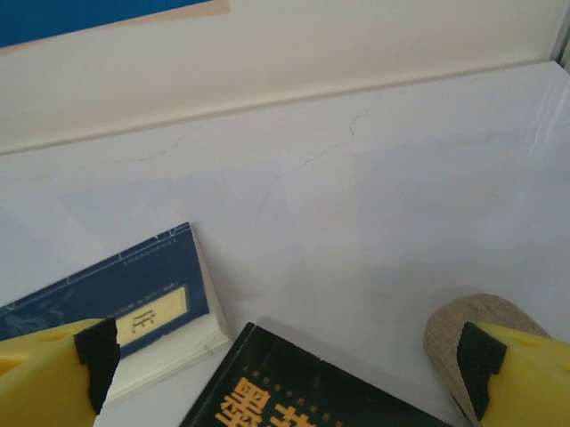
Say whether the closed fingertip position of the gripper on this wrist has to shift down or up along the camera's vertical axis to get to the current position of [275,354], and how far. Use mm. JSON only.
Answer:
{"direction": "down", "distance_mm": 57}

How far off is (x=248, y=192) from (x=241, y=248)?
0.070 meters

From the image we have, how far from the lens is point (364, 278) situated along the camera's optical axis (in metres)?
0.263

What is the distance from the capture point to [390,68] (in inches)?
17.56

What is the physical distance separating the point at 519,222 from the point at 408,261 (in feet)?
0.307

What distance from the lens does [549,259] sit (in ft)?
0.803

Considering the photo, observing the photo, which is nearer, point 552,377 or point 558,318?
point 552,377

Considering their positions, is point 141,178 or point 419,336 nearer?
point 419,336

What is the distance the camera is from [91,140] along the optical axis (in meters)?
0.487

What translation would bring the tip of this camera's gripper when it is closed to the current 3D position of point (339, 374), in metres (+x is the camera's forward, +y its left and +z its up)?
(0.117, -0.033, -0.064)

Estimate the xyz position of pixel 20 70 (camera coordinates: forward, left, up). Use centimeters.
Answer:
(45.5, 34.6, 18.8)

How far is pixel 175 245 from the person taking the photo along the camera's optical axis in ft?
1.007

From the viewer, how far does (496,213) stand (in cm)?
27.9

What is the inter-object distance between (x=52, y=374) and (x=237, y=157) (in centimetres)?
33.9

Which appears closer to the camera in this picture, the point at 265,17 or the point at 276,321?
the point at 276,321

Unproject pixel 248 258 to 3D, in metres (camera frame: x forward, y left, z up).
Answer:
(0.297, 0.029, -0.038)

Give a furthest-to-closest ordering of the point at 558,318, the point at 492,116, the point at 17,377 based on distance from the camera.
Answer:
the point at 492,116
the point at 558,318
the point at 17,377

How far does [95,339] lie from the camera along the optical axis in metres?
0.084

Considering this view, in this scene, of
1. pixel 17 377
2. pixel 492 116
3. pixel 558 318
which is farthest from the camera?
pixel 492 116

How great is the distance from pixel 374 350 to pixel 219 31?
38.8cm

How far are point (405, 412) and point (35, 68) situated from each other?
1.830 feet

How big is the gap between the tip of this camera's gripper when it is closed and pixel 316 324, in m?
0.160

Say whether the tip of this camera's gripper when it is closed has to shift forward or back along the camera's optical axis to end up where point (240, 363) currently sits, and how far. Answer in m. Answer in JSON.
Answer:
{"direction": "forward", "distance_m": 0.131}

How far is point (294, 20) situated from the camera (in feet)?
1.341

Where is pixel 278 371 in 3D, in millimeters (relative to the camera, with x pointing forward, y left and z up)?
(217, 3, -98)

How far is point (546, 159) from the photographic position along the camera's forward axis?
30.6cm

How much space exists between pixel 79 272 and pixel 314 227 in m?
0.215
